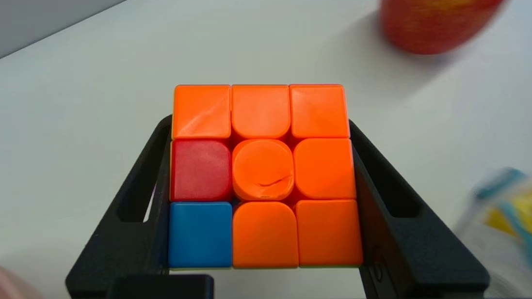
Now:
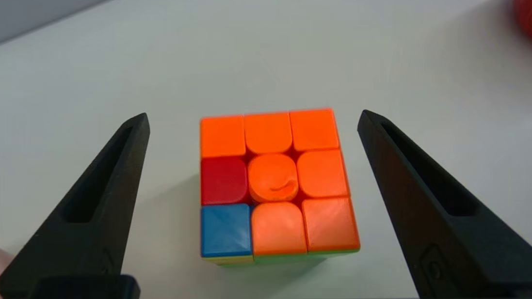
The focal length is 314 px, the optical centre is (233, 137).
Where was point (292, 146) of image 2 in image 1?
moved
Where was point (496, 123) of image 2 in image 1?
[369, 114]
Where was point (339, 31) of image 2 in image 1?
[248, 51]
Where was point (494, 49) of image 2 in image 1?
[366, 57]
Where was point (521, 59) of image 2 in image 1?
[385, 63]
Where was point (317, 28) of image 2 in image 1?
[230, 50]
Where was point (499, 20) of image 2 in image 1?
[369, 33]
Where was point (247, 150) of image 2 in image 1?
moved
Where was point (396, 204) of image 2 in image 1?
on the gripper
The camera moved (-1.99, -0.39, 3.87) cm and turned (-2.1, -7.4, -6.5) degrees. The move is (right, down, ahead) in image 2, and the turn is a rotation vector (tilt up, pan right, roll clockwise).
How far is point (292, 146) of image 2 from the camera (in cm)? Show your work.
Match in image 1: it moved, so can't triangulate
Estimated depth ≈ 13.2 cm
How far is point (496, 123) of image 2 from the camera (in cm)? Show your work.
Match in image 1: (369, 114)
Lens distortion: small
Corrected for the turn = (369, 114) rotated by (2.1, 7.4, 6.5) degrees = (423, 120)
Parallax in x = 423 - 496 = -73 px
Pixels from centre = 423 - 233 = 190 px
Depth = (focal length × move right - pixels from centre × move ahead) / parallax = (314 × (-1.99) - 190 × 3.87) / (-73) = (-624.86 - 735.3) / (-73) = -1360.16 / (-73) = 18.6 cm
